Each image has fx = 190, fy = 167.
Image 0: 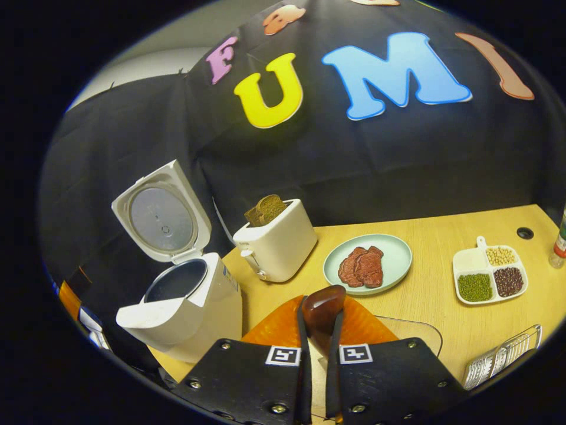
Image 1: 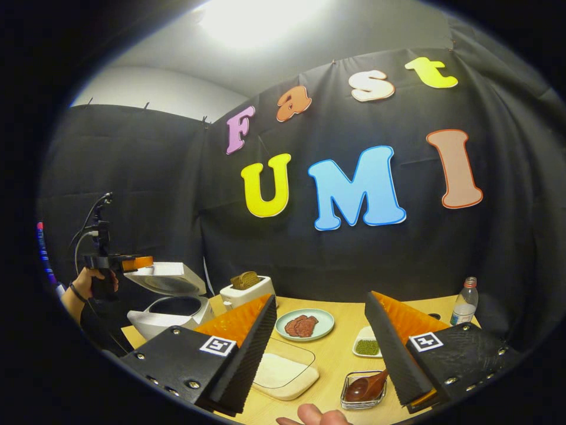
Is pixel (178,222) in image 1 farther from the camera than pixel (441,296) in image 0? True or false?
true
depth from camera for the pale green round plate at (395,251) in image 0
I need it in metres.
about 0.374 m
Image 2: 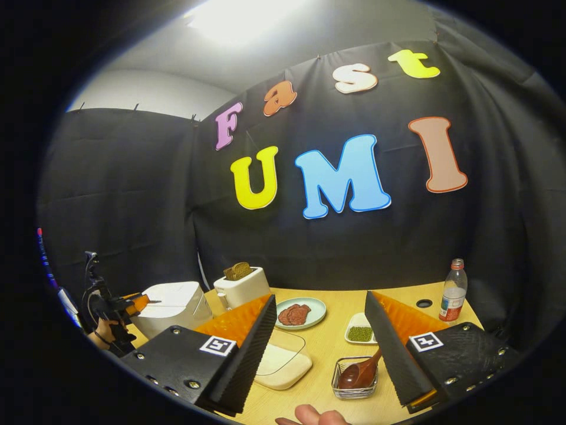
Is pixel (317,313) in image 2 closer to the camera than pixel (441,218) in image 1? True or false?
false
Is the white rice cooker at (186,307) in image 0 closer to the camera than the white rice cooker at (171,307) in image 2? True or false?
true
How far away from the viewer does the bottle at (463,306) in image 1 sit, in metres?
about 0.211 m
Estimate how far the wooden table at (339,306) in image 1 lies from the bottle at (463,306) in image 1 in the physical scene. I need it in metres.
about 0.483 m
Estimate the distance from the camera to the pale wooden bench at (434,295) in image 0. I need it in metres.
about 0.223 m
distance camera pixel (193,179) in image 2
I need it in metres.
about 1.260 m
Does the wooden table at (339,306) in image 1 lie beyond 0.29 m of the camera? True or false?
true
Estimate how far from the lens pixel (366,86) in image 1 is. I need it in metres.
about 0.584 m
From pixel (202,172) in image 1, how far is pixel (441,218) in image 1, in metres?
about 1.426 m
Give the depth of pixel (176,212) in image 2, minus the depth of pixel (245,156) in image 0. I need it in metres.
0.395 m
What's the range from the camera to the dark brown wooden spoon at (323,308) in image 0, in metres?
about 0.099 m
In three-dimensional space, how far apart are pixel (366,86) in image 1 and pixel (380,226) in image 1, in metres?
about 0.677 m
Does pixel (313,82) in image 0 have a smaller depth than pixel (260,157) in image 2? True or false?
true
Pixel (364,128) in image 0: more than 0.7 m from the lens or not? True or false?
false
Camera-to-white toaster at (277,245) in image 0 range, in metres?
about 0.437 m
